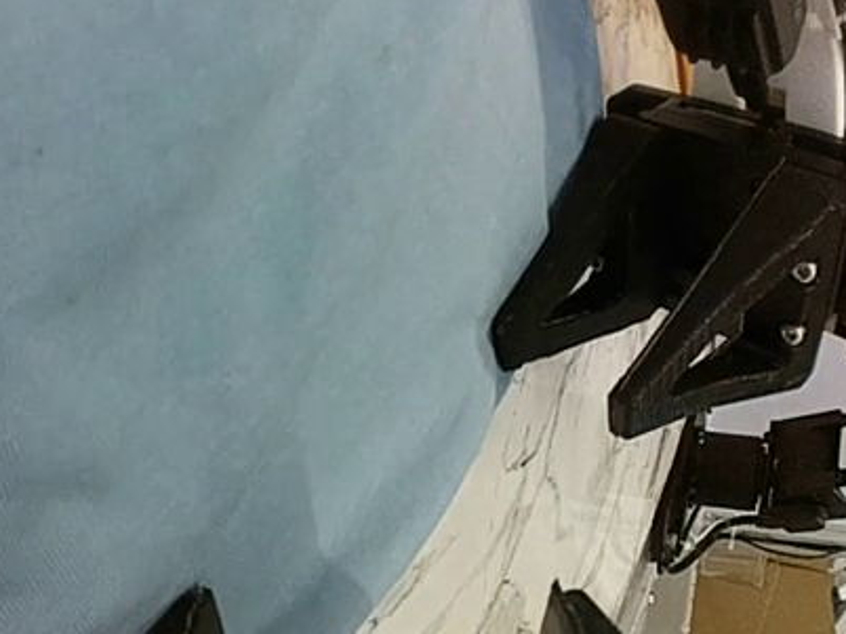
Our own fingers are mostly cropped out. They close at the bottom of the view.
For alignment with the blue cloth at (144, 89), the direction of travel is left.
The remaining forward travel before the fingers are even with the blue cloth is 1.6 cm.
